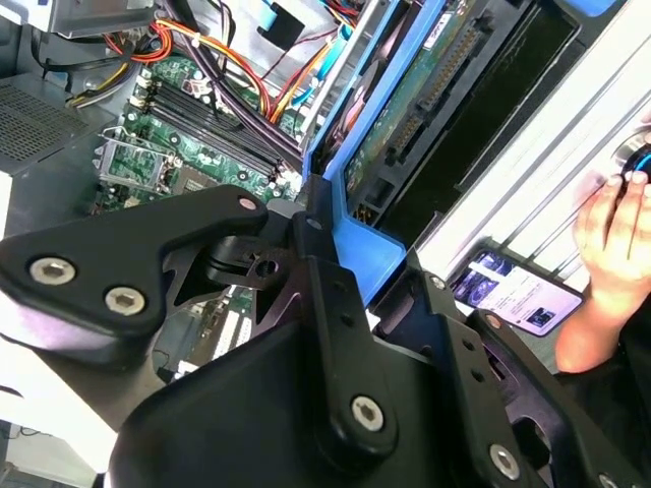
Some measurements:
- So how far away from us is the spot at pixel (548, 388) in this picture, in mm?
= 97
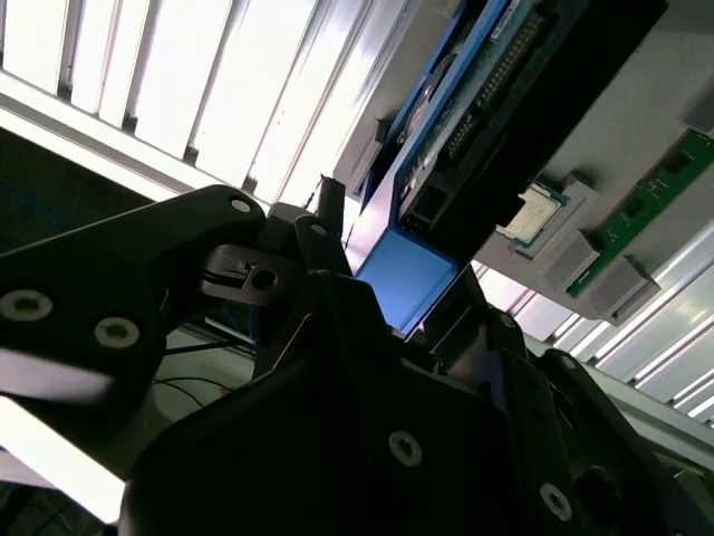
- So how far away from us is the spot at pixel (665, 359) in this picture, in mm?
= 318
